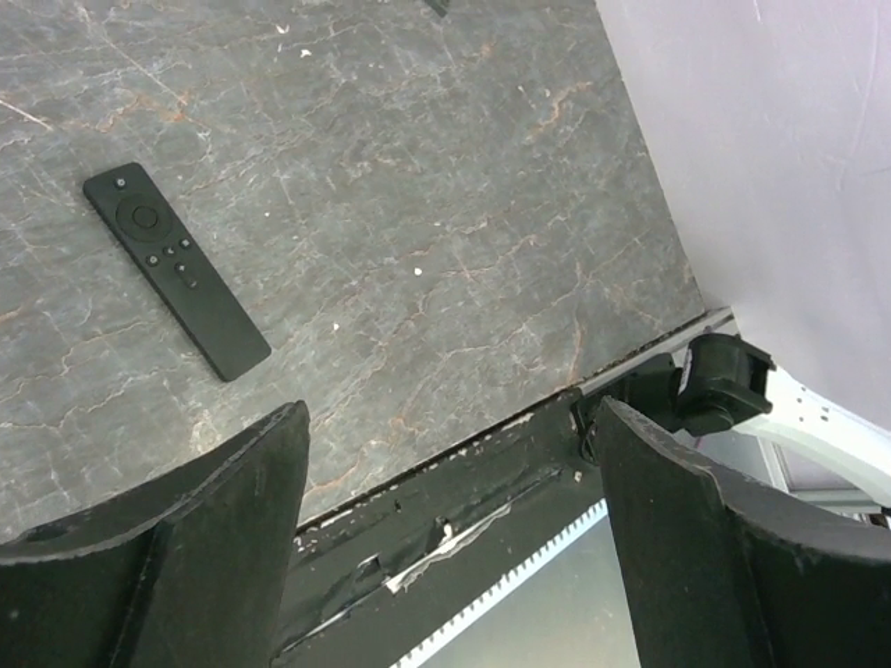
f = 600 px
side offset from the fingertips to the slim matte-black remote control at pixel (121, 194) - 8.2 inches to the left
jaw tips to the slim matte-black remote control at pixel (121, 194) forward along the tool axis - 8.9 inches
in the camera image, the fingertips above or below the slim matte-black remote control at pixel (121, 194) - below
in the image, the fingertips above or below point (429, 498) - above
